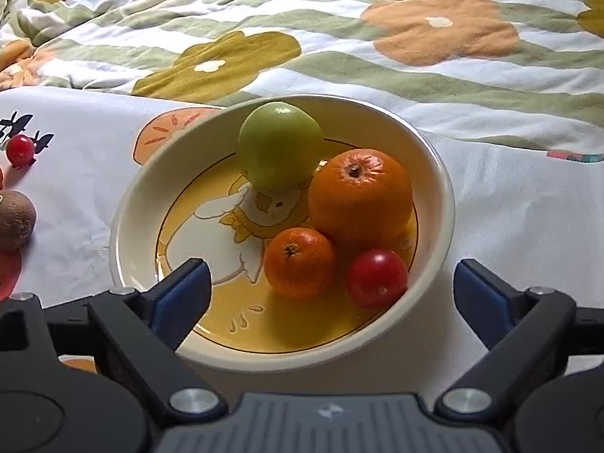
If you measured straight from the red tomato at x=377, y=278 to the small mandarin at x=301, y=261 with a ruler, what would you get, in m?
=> 0.038
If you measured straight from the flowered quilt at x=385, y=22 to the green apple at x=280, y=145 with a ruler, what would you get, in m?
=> 0.592
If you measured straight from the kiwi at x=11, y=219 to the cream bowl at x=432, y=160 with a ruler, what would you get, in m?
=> 0.292
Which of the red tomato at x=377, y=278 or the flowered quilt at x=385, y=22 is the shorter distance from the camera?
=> red tomato
